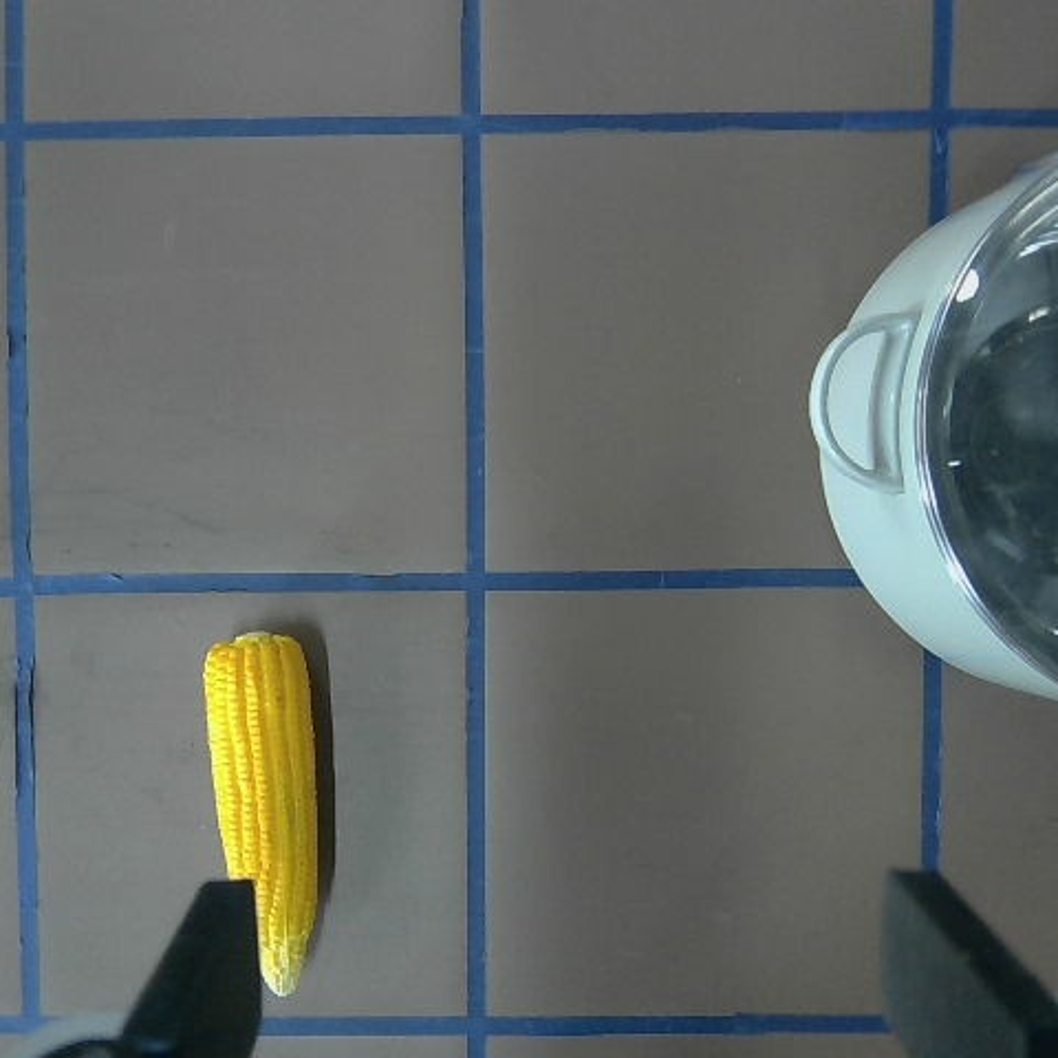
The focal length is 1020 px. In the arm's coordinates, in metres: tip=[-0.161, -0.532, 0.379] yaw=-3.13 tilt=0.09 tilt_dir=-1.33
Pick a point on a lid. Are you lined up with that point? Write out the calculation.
Lid: pixel (1052, 386)
Where the gripper would land: (521, 629)
Error right in the image ≈ 0.259 m
Error up in the image ≈ 0.121 m
Image right, in the arm's axes = (cos(yaw), sin(yaw)) = (cos(-3.13), sin(-3.13)) = (-1.000, -0.012)
Image up, in the arm's axes = (-sin(yaw), cos(yaw)) = (0.012, -1.000)
Move = error right × image right + error up × image up = 0.259 × (-1.000, -0.012) + 0.121 × (0.012, -1.000) = (-0.258, -0.124) m
Goal = tip + move = (-0.161, -0.532) + (-0.258, -0.124) = (-0.419, -0.656) m
Length of the move = √((-0.258)² + (-0.124)²) = 0.286 m
Lined up (within 0.02 m)? 0.286 ≥ 0.02, so no
